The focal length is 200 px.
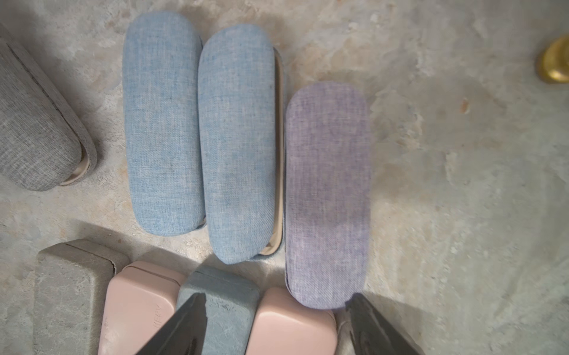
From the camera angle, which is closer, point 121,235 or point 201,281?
point 201,281

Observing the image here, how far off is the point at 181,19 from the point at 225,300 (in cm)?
20.5

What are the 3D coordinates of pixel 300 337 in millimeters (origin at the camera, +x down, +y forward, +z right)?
(114, 162, 20)

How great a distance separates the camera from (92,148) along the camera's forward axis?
19.0 centimetres

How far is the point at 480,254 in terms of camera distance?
163 millimetres

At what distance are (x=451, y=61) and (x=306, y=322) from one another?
219 mm

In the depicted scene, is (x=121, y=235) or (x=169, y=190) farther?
(x=121, y=235)

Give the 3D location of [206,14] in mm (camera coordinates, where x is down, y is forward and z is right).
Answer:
(-139, 172, -60)

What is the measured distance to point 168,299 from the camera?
17.3cm

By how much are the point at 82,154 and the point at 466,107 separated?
1.088 ft

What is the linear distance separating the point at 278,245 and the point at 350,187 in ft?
0.241

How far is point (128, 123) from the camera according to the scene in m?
0.152

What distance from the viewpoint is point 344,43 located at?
0.159 meters

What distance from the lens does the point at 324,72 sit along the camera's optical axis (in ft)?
0.536

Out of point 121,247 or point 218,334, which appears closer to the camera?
point 218,334

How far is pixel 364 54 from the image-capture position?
15.8 cm

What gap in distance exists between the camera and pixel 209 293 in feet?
0.538

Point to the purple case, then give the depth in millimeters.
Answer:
(326, 190), 139 millimeters
